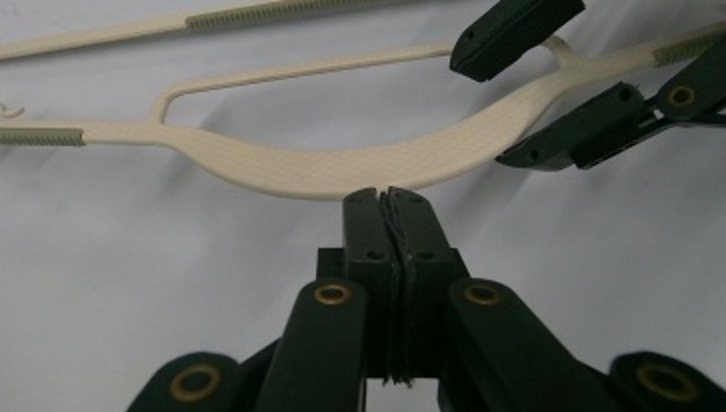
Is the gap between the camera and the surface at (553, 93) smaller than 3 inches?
No.
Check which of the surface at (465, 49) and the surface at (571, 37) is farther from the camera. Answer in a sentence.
For the surface at (465, 49) versus the surface at (571, 37), the deeper object is the surface at (571, 37).
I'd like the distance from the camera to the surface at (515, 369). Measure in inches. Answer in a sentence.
The estimated depth of the surface at (515, 369) from the camera is 2.1 inches.
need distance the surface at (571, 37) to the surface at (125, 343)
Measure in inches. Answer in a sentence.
The direct distance between the surface at (571, 37) and the surface at (125, 343) works out to 8.8 inches.
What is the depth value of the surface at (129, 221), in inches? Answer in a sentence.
From the viewpoint of this photo, the surface at (129, 221) is 6.9 inches away.
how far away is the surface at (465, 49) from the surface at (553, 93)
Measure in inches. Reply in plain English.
Straight-line distance, the surface at (553, 93) to the surface at (465, 49): 1.4 inches.
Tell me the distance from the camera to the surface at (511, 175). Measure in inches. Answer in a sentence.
The surface at (511, 175) is at a depth of 6.9 inches.
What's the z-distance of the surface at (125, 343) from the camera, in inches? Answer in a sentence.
In camera coordinates, the surface at (125, 343) has a depth of 6.3 inches.
